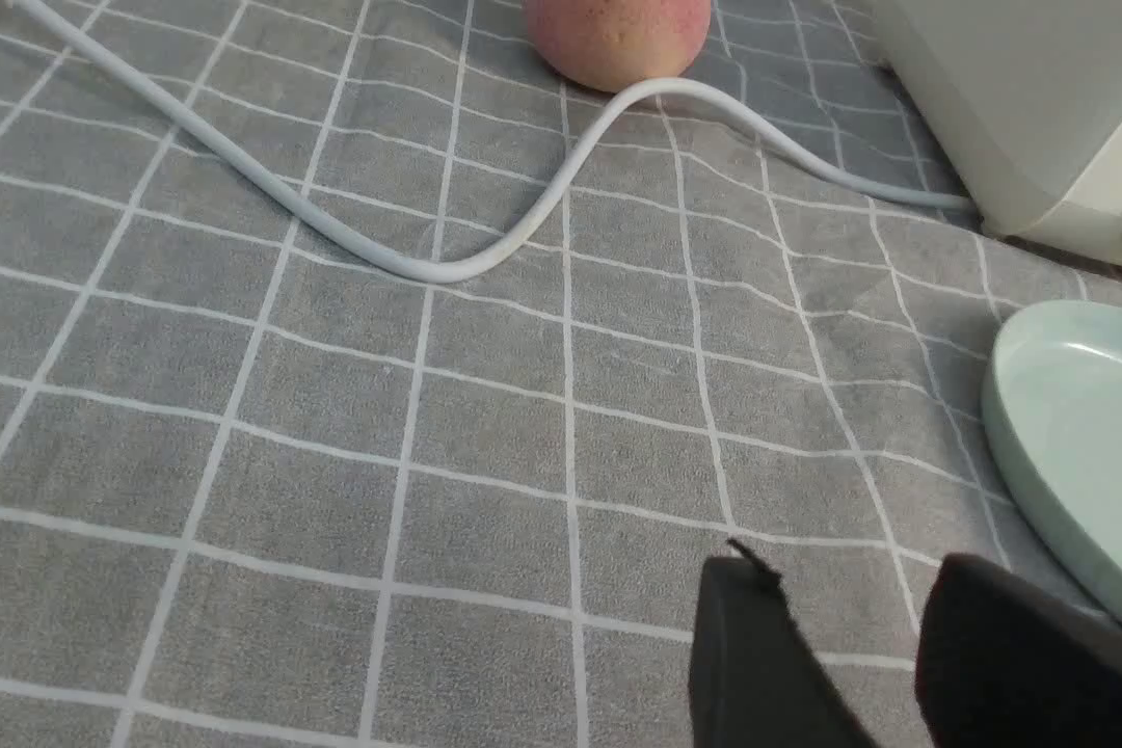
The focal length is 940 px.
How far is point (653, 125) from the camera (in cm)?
42.5
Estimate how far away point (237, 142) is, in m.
0.327
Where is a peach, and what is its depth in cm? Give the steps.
Position in the image: (614, 43)
Endpoints: (535, 46), (700, 46)
Span in pixels = 700 - 535 = 165 px
Real span ≈ 7.3 cm
Depth = focal length · real span / span in pixels = 940 · 7.3 / 165 = 41.6 cm
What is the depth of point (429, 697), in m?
0.214
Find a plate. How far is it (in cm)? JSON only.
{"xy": [1062, 391], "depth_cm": 35.3}
